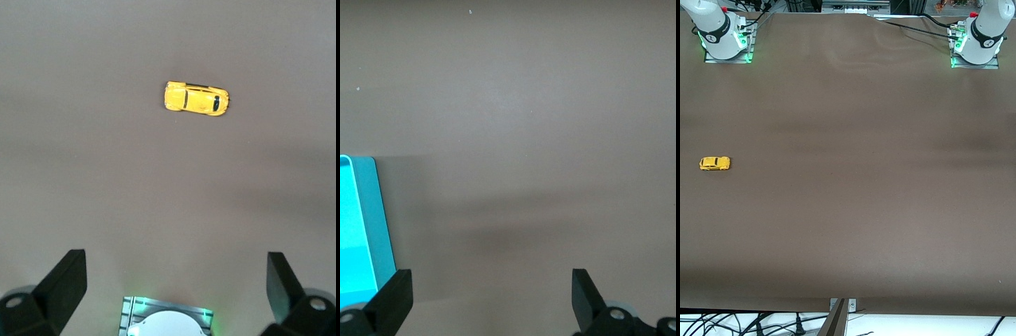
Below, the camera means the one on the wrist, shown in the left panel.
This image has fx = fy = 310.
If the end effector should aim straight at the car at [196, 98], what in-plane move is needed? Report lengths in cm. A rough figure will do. right 1 centimeter, up 10 centimeters
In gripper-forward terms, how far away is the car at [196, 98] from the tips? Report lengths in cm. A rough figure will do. 34 centimeters
